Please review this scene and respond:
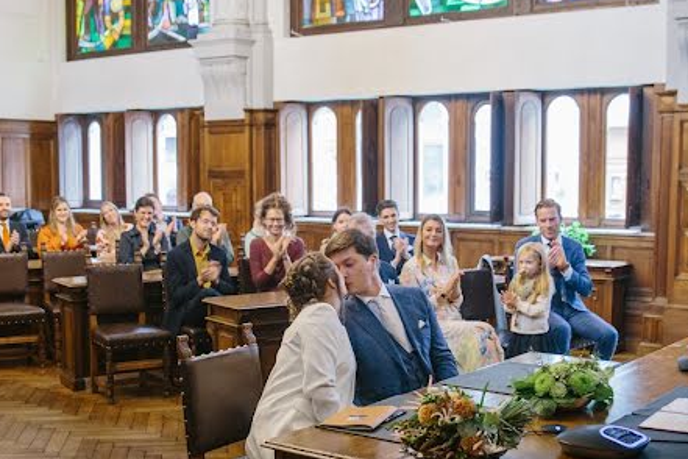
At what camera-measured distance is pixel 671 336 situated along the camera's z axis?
28.1 feet

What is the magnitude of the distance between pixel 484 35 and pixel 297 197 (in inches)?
116

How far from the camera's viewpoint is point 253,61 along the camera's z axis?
36.6 ft

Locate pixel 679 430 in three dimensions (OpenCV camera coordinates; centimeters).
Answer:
(102, 61, 298)

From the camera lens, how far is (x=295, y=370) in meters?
3.41

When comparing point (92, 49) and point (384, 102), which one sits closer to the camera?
point (384, 102)

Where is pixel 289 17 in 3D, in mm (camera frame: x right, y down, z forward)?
(-634, -2427, 11156)

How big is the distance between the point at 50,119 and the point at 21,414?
8.11m

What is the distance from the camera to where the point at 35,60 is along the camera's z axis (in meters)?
13.6

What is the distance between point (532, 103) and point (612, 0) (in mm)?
1218

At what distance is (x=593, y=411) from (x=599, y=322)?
3416 millimetres

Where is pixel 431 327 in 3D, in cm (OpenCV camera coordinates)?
(37, 41, 408)

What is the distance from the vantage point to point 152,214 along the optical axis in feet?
28.1

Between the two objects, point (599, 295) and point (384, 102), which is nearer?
point (599, 295)

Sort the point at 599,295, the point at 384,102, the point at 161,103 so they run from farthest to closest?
the point at 161,103 → the point at 384,102 → the point at 599,295

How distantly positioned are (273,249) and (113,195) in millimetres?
6786

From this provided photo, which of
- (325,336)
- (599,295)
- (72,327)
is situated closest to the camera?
(325,336)

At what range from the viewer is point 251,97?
36.7ft

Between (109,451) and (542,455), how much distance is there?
3.57 meters

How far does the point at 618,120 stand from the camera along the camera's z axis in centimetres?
932

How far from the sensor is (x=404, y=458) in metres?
2.69

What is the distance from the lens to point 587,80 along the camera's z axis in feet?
30.4
